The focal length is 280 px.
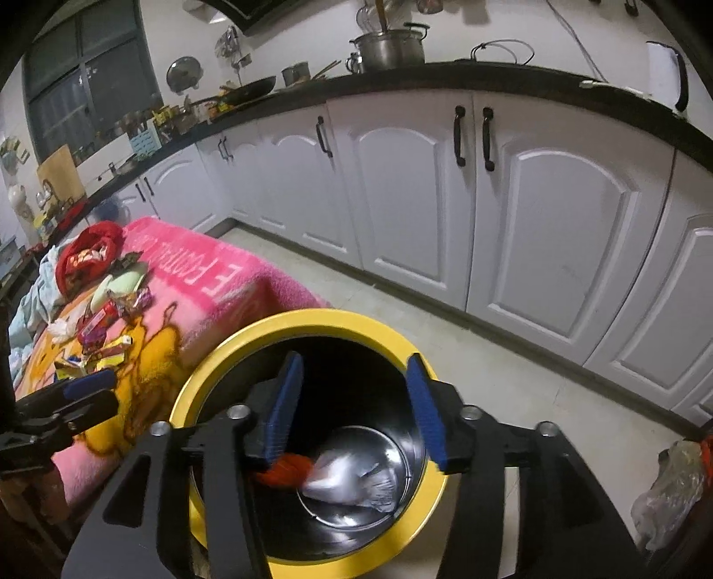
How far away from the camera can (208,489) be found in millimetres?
44

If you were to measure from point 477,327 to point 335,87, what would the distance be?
31.36 inches

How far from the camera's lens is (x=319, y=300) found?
0.38 metres

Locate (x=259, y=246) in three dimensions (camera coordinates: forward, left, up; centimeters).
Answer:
(147.9, 54.0, 26.0)

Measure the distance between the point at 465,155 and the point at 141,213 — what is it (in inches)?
65.59

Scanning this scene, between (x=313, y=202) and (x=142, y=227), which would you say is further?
(x=313, y=202)

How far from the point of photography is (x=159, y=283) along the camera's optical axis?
326 mm

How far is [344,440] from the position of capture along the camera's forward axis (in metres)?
0.38

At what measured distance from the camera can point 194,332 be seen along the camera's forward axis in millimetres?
255

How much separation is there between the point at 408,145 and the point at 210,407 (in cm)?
60.0

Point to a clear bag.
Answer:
(667, 490)

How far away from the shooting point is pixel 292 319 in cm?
29.4

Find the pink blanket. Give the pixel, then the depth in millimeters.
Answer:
[210, 285], 291 millimeters

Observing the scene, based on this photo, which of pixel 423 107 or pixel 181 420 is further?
pixel 423 107

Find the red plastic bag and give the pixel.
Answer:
[284,470]

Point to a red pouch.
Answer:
(87, 258)

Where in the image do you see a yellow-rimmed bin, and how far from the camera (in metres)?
[231,369], 0.282 metres

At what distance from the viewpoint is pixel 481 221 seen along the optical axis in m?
0.54

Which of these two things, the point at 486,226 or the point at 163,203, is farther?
the point at 163,203

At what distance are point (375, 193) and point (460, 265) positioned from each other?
0.29m

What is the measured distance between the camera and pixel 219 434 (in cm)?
6.2

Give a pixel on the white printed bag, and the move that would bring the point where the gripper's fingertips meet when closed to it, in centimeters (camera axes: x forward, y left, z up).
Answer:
(353, 481), offset (19.0, 0.3, -23.0)

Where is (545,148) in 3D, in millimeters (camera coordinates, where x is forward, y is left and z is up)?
(333, -326, 244)
